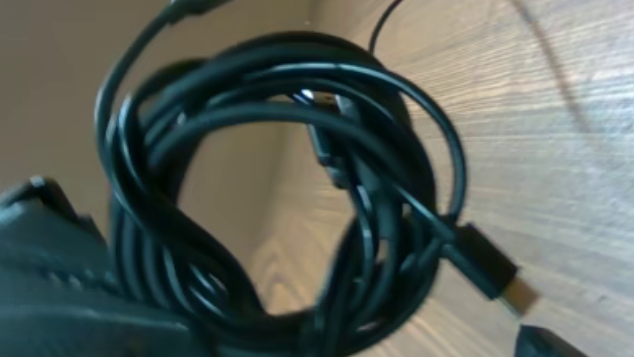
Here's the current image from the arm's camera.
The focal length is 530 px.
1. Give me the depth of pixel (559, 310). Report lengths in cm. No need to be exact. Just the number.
23
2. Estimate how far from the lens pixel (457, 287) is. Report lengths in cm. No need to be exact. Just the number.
31
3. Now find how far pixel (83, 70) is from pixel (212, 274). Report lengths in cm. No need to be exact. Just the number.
82
